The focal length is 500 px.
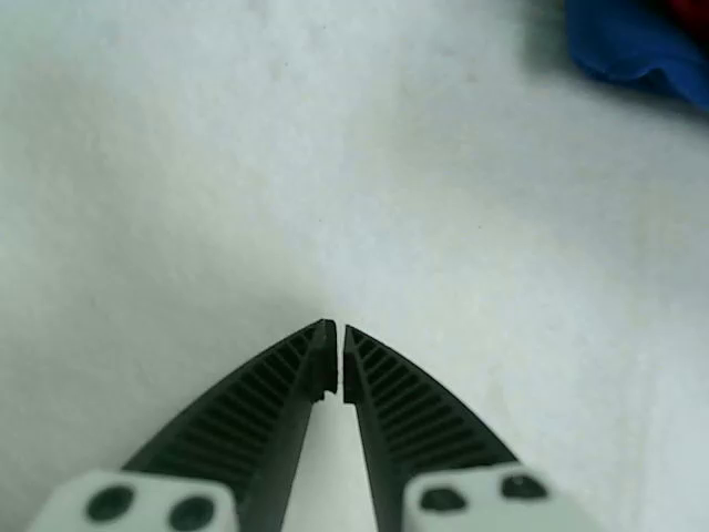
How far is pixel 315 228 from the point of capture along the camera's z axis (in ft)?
0.46

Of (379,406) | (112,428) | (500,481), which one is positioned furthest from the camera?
(112,428)

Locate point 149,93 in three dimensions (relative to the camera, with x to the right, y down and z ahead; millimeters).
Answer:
(-62, -50, 144)

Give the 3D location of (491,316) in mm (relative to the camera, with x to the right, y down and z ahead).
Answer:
(35, 14, 140)

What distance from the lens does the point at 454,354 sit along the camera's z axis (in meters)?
0.14

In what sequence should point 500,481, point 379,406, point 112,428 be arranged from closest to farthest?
point 500,481 < point 379,406 < point 112,428

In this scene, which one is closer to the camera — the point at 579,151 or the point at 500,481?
the point at 500,481

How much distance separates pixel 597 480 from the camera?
0.447ft

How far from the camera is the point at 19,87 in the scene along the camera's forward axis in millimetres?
142

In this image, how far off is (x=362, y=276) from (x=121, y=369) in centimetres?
7.0

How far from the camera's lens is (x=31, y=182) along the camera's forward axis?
0.458ft

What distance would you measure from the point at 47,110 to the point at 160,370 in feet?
0.27

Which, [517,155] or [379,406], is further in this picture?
[517,155]

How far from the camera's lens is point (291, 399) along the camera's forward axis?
99 mm

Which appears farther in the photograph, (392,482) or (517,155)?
(517,155)

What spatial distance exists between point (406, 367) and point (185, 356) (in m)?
0.06

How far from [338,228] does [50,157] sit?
83 mm

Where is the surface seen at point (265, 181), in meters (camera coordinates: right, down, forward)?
(-0.029, -0.024, 0.142)

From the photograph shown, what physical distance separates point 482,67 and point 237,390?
11.4cm

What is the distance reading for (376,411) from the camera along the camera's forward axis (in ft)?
0.32

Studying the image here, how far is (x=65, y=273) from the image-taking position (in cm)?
13.7

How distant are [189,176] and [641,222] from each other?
130 millimetres

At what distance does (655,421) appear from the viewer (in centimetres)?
13.9
